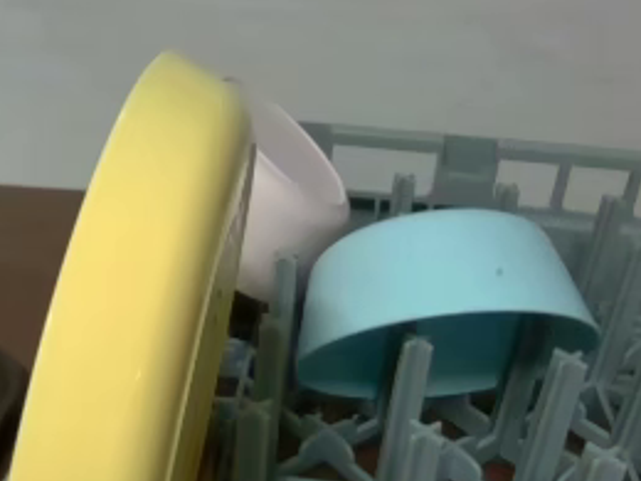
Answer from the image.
Query: What's the additional depth of the spot at pixel <6, 129> compared with the spot at pixel <284, 166>? Report lengths in centimeters.
Result: About 19.5 centimetres
Query: I need to know which of the spot at pixel <442, 188> and the spot at pixel <306, 85> is farther from the camera.
Result: The spot at pixel <306, 85>
Query: please estimate depth for the spot at pixel <287, 252>
Report lengths in centimeters.
Result: About 34.5 centimetres
